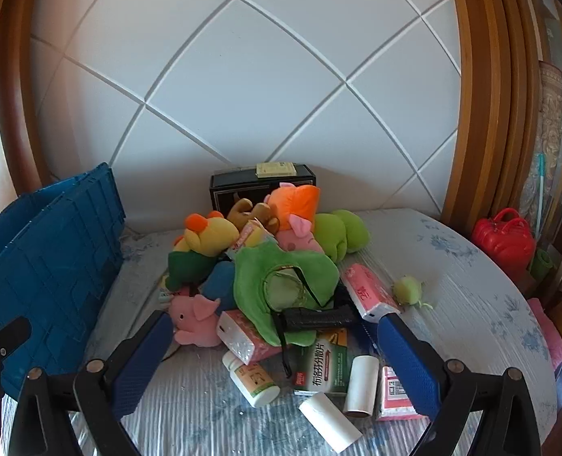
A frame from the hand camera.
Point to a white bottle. (253, 381)
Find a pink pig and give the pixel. (197, 320)
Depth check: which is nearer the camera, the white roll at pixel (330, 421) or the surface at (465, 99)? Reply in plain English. Closer: the white roll at pixel (330, 421)
